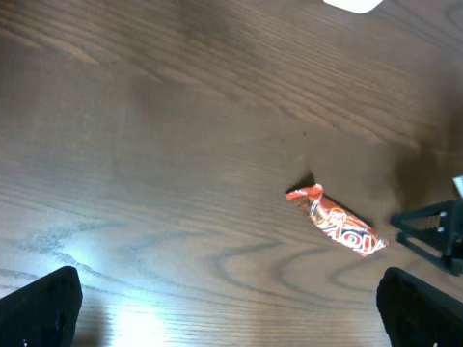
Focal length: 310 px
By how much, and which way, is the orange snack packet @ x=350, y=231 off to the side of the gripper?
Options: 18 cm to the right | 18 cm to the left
18 cm to the right
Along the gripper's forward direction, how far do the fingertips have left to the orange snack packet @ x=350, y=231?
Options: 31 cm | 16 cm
31 cm
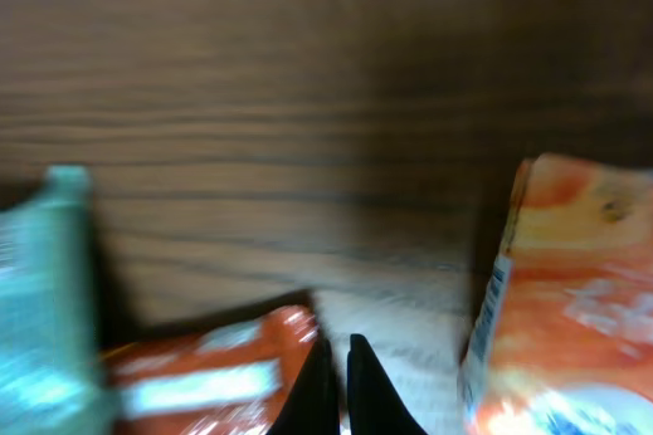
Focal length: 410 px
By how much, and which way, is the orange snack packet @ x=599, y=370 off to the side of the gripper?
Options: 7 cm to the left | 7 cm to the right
7 cm to the right
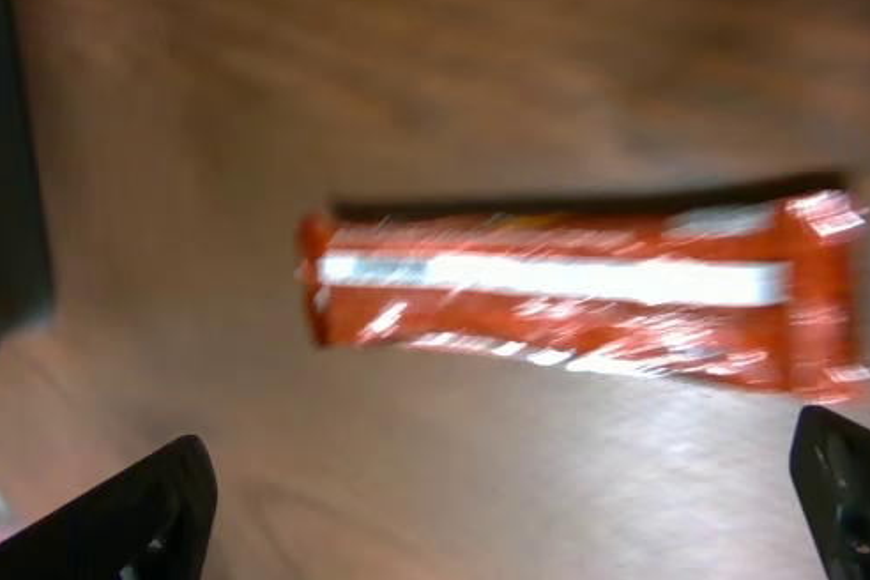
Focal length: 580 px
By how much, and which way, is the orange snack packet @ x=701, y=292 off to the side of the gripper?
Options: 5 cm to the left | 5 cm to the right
5 cm to the right
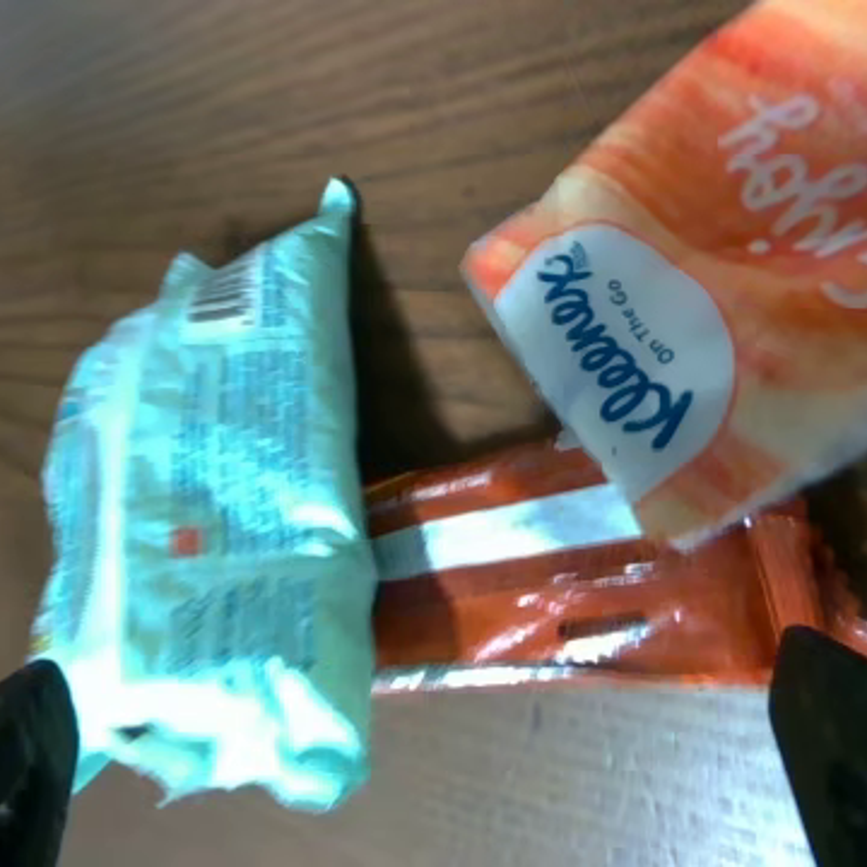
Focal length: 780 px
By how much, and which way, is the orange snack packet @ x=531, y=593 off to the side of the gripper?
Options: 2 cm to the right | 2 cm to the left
2 cm to the right
